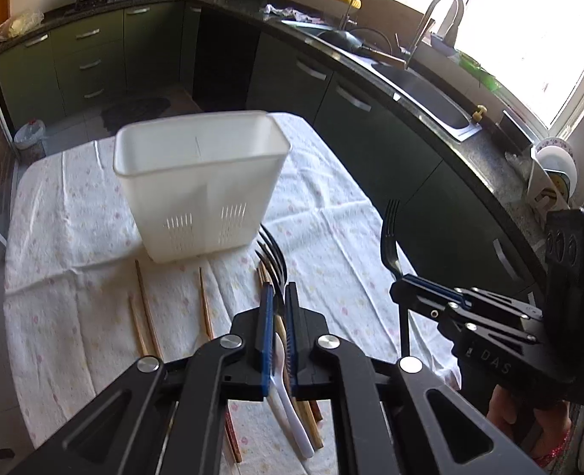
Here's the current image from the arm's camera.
Prompt: So how far is the spot at pixel (429, 266) from the spot at pixel (282, 7) in centimeters? Answer in JSON.
Response: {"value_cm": 149.4}

Prompt: Tell me how far into the scene the spot at pixel (419, 146) sits, measured from the camera. (in centimeters) Answer in JSON.
Response: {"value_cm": 58.3}

Prompt: Estimate how far from the lens the spot at pixel (246, 411) is. (in centimeters) Answer in JSON.
Response: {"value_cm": 22.9}

Prompt: Estimate depth: the spot at pixel (391, 26). (in centimeters) Answer in JSON.
Response: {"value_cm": 83.0}

